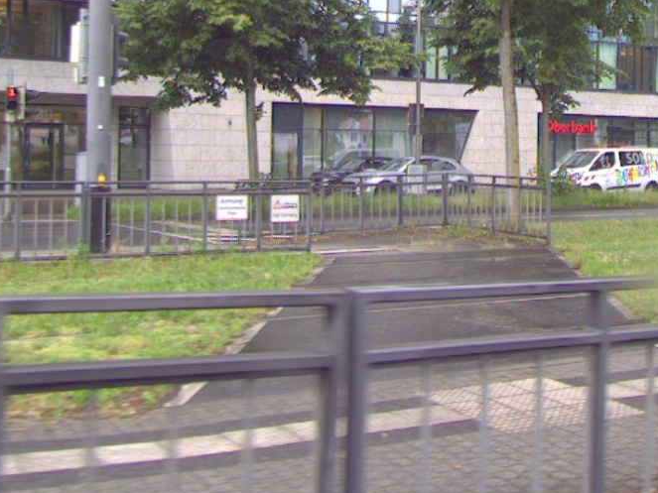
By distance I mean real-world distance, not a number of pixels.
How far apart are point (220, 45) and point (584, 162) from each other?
15.1 m

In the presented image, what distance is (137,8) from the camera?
26010 mm

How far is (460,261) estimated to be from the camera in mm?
11035

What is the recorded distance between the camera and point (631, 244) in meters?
12.8

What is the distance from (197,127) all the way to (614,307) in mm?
33259

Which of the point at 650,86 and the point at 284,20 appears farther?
the point at 650,86

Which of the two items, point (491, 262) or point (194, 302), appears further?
point (491, 262)

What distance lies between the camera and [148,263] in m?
11.0

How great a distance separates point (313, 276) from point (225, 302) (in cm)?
203

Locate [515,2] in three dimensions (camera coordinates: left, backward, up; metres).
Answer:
(-3.72, -18.87, 4.66)

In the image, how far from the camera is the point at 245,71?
1047 inches

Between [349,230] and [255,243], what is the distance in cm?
351

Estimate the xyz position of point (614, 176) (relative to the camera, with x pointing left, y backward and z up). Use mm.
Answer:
(-9890, -33059, 2303)

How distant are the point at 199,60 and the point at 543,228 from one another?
1432 centimetres

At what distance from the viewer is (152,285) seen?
29.1 ft

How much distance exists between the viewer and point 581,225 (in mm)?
16181

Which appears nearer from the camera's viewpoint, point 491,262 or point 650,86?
point 491,262

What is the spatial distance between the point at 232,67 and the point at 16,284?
1864cm

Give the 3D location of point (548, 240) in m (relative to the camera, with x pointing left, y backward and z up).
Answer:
(-3.09, -13.60, 0.08)

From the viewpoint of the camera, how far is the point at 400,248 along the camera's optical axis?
1258 cm

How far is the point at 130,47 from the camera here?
27765 millimetres

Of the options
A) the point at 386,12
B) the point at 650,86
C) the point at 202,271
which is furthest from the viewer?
the point at 650,86

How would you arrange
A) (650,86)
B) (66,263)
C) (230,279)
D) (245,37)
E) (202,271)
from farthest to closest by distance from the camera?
(650,86), (245,37), (66,263), (202,271), (230,279)
